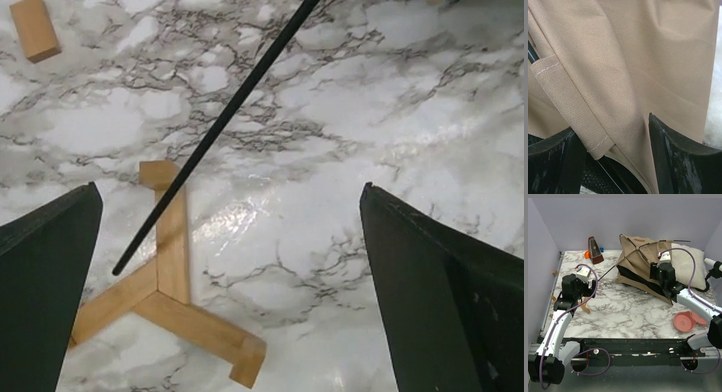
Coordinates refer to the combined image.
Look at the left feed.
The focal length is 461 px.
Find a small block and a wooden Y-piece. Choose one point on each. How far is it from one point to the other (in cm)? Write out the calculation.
Small block: pixel (35, 28), depth ~ 36.4 cm
Wooden Y-piece: pixel (164, 288), depth ~ 31.1 cm
Gap across the image ~ 22.1 cm
Depth gap = 36.4 - 31.1 = 5.3 cm
Straight-line distance = sqrt(gap across the image**2 + depth gap**2) = sqrt(22.1**2 + 5.3**2) = 22.7 cm
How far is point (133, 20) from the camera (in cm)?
37.4
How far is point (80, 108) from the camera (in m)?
0.360
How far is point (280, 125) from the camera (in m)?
0.347
